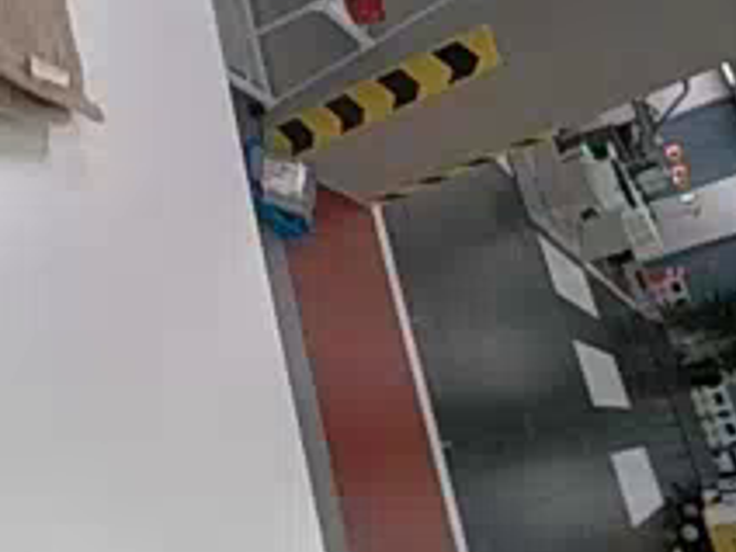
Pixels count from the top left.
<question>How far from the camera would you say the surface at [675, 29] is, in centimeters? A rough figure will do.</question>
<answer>238 centimeters</answer>
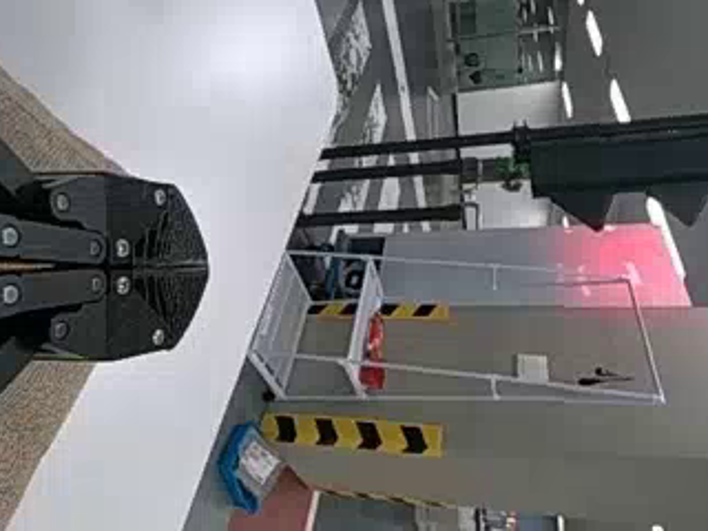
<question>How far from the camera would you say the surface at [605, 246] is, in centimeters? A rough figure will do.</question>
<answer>239 centimeters</answer>
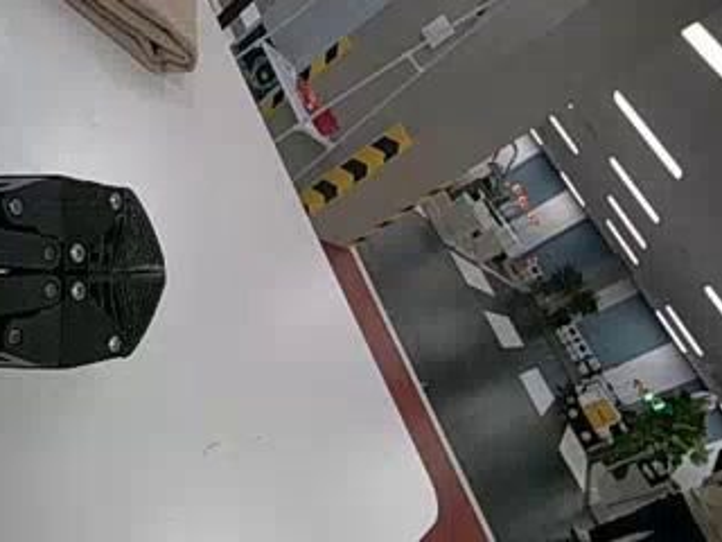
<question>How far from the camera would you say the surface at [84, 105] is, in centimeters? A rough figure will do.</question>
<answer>39 centimeters</answer>
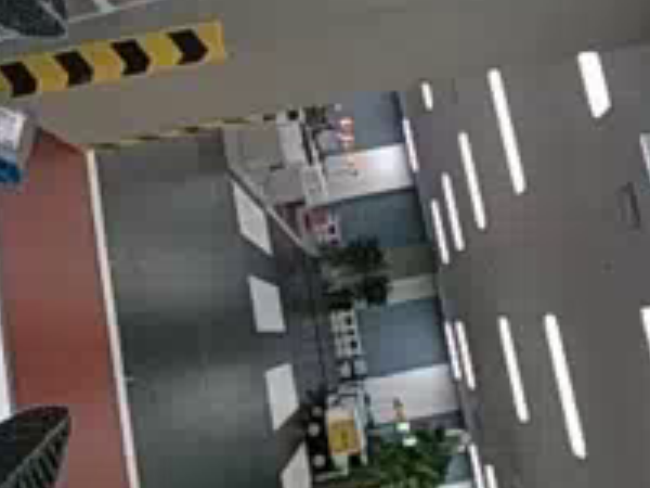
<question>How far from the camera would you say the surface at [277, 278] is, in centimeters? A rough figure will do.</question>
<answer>902 centimeters</answer>
